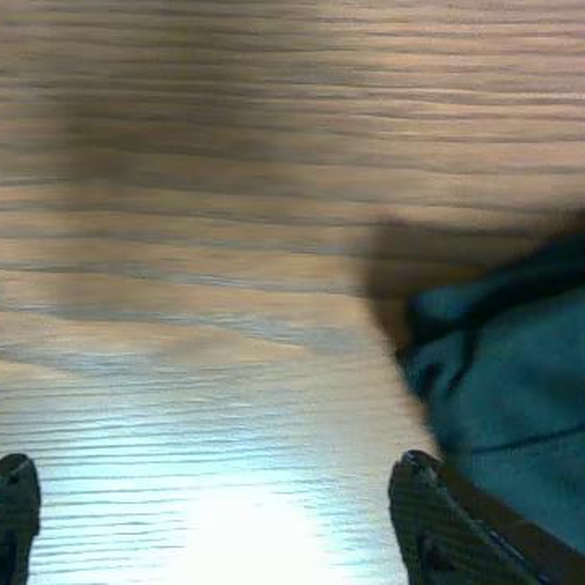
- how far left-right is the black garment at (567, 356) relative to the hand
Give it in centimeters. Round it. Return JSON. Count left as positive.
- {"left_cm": -13}
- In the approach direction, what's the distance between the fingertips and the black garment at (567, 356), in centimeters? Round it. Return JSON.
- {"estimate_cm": 10}
